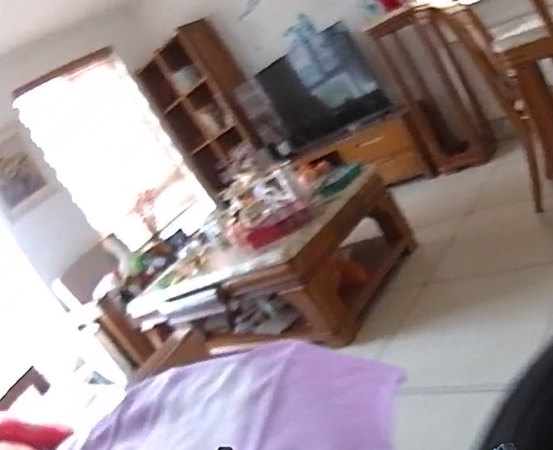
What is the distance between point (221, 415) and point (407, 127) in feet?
10.232

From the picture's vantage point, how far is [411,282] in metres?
2.113

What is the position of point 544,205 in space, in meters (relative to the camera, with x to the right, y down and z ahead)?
(1.198, -0.132, 2.057)

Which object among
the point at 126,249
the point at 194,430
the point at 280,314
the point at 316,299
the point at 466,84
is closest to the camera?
the point at 194,430

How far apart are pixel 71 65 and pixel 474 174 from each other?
3.640m

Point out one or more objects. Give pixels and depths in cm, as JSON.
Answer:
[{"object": "cluttered wooden coffee table", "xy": [293, 252], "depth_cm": 189.5}]

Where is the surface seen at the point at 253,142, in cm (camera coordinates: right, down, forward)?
(-21.1, -72.7, 435.8)

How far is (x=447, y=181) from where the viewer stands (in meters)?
3.064

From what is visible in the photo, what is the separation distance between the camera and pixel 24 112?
3.940 m

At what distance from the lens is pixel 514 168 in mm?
2662

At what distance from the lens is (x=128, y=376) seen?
3.237 meters

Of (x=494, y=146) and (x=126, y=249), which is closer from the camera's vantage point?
(x=494, y=146)

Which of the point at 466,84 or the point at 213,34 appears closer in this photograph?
the point at 466,84

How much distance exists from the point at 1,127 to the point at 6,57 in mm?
714

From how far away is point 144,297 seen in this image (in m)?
2.779

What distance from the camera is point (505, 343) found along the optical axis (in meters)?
1.396

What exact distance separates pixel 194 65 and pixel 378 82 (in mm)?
1767

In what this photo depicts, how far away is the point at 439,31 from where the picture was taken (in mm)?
3056
